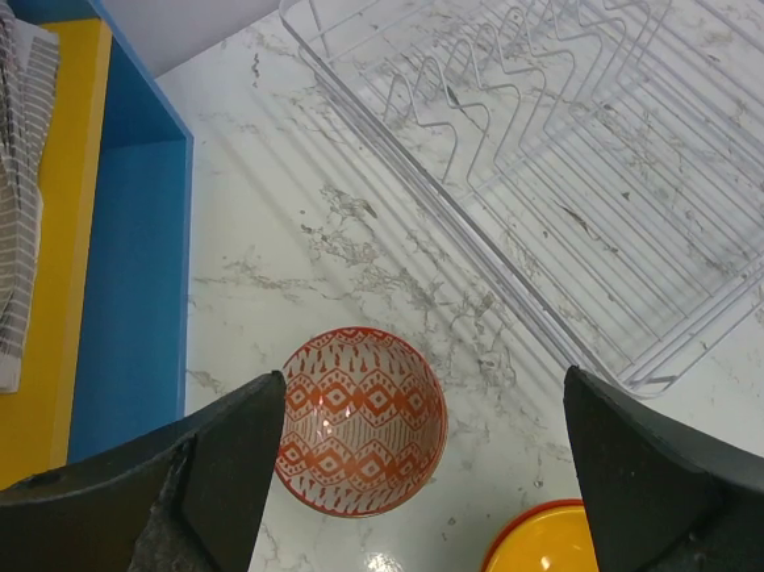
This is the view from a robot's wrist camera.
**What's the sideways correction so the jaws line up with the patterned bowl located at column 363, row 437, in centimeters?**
4.4 cm left

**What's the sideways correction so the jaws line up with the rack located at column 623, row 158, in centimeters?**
18.4 cm right

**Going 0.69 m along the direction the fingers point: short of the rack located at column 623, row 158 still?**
no

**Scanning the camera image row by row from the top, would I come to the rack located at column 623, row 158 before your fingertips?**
yes

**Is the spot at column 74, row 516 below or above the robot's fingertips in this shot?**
below

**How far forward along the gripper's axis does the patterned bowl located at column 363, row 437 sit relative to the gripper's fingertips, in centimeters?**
8.8 cm

